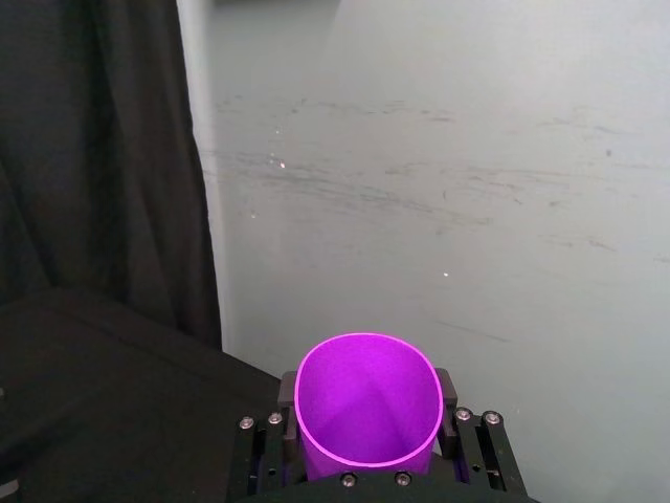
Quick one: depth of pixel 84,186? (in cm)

70.9 cm

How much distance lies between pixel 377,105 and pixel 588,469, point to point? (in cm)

65.4 cm

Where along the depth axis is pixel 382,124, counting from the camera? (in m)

0.627 m

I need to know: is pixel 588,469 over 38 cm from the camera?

yes

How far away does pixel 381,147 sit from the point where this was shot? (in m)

0.640 m

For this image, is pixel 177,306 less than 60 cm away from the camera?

no

